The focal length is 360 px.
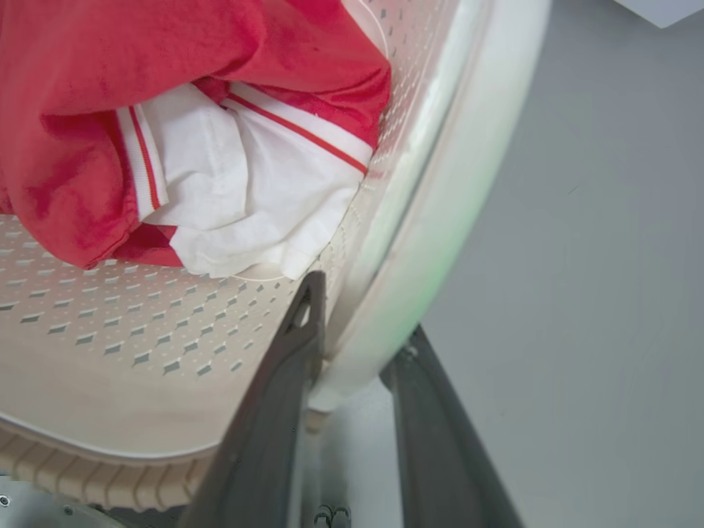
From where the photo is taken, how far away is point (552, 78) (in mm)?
426

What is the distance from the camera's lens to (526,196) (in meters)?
0.44

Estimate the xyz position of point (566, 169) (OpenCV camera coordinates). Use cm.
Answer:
(26.2, -11.7, 44.2)

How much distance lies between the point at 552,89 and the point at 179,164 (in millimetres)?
439

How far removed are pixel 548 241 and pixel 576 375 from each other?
15.9 centimetres

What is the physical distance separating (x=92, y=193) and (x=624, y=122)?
21.63 inches

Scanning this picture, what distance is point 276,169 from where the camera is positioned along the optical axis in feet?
0.66

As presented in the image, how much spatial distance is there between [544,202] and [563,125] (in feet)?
0.31

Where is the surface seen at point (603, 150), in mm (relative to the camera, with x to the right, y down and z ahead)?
(309, -139, 441)

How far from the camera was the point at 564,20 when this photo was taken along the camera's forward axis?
416 mm

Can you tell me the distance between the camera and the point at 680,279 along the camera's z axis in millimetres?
461

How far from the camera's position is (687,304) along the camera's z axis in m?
0.46

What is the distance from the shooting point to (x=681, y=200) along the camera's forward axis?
45.2 centimetres

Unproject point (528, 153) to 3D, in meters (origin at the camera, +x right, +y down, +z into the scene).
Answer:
(0.212, -0.134, 0.436)

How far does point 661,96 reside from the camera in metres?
0.43

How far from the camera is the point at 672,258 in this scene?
18.06 inches

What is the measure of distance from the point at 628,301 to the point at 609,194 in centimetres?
13.5

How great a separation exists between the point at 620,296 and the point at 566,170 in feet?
0.56
